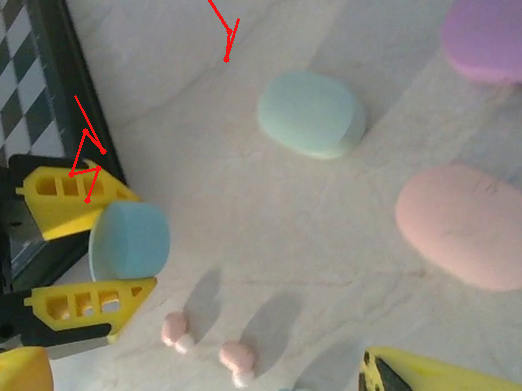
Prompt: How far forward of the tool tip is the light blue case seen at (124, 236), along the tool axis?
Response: 11.3 centimeters.

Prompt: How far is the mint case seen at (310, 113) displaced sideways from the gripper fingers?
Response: 5.6 centimeters to the right.

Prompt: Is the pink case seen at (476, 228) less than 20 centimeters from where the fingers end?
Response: Yes.

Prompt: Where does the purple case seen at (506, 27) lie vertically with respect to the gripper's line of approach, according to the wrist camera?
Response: 5.9 centimeters up.

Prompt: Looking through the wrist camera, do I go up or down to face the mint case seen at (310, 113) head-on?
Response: Up.

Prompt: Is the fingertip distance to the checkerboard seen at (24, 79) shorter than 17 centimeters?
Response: No.

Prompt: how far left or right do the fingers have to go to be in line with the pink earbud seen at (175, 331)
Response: 1.7 centimeters to the left.

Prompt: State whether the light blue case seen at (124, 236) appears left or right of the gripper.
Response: Left.

